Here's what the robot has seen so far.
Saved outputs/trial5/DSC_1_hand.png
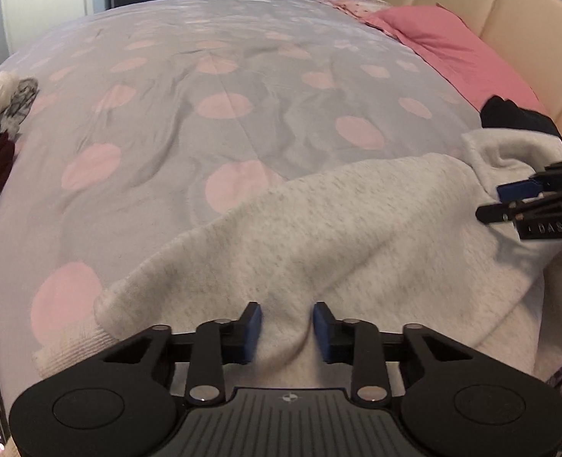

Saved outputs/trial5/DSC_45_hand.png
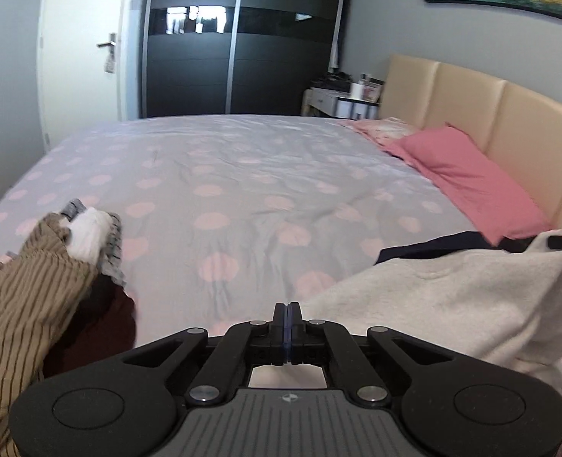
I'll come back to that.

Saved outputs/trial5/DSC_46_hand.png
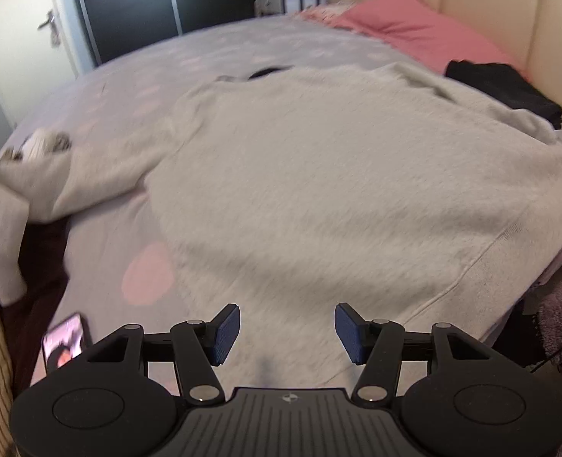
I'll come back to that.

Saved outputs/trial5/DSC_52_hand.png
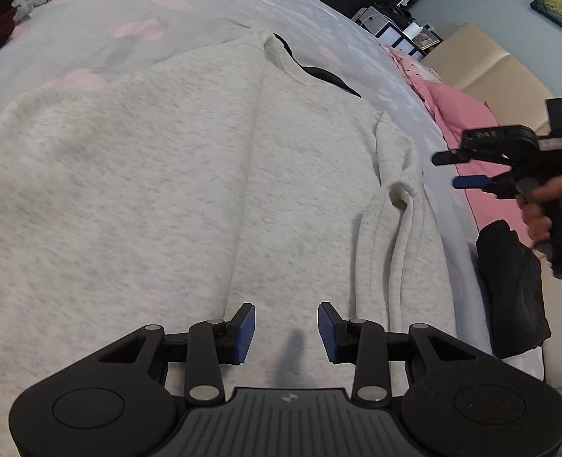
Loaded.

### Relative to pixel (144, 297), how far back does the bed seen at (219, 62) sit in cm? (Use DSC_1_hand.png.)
30.3 cm

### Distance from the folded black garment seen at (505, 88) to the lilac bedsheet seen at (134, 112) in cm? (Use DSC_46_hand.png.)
80.2 cm

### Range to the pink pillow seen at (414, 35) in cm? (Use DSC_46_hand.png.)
74.3 cm

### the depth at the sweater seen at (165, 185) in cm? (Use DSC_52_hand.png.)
16.1 cm

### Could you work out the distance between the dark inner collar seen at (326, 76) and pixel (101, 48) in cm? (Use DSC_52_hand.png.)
31.9 cm

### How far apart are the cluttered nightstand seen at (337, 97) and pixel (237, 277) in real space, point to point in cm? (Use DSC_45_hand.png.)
167.7 cm

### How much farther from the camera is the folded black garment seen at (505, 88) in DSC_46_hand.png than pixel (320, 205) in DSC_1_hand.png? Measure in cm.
22.6 cm

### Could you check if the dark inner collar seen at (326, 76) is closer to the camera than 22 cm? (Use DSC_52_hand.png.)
no

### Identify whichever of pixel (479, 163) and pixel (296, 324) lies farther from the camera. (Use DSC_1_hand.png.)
pixel (479, 163)

